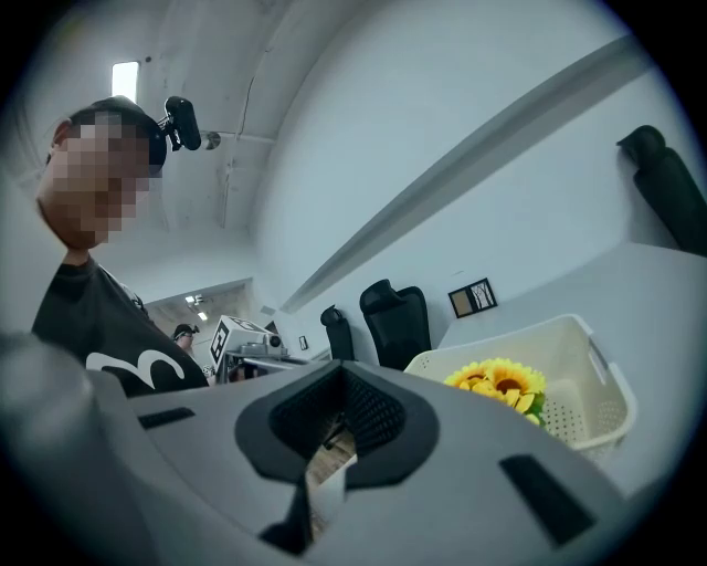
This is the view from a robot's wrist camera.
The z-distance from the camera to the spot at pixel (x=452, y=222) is seventy-six centimetres.
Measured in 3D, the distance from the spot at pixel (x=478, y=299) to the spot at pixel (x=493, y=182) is fifty-seven centimetres.
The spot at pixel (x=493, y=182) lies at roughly fifty-seven centimetres from the camera.
